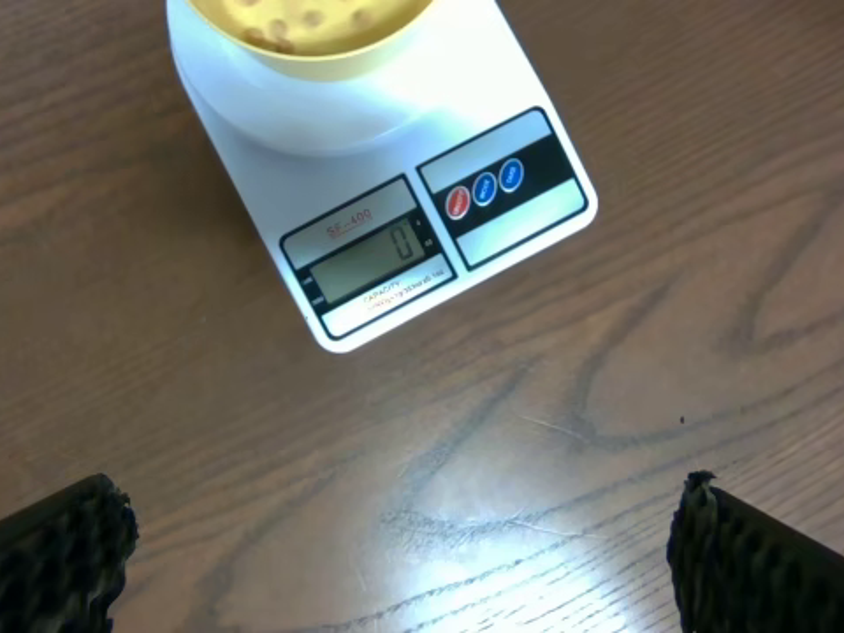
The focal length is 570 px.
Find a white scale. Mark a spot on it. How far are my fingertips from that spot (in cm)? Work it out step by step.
Where the fingertips would meet: at (402, 519), depth ≈ 9.5 cm
White scale: at (405, 167), depth ≈ 26.8 cm
Forward = object depth - fingertip depth = 26.8 - 9.5 = 17.3 cm
Right of the fingertips ≈ 0.0 cm
Down from the fingertips ≈ -10.4 cm
Straight-line distance = √(forward² + right² + down²) = √(17.3² + 0.0² + (-10.4)²) = 20.2 cm
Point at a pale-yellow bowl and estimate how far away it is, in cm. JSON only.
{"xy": [345, 55], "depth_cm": 20.8}
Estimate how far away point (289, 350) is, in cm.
28.5
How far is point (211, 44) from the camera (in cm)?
25.2
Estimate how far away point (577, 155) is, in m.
0.291
